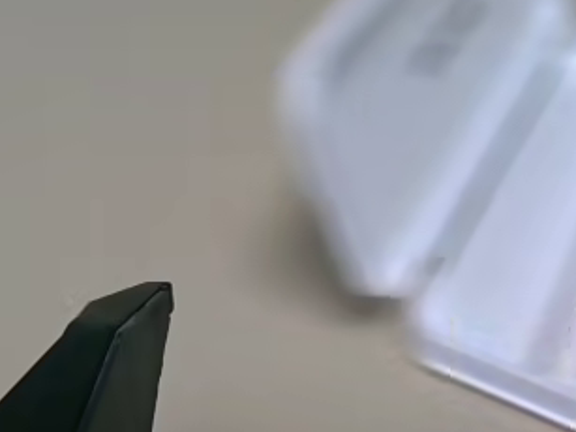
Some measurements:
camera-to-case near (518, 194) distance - 10.8 inches
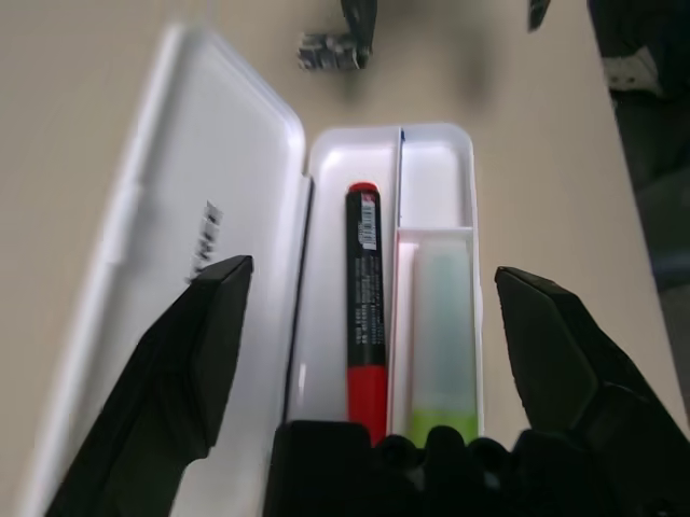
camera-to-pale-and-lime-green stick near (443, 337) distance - 7.5 inches
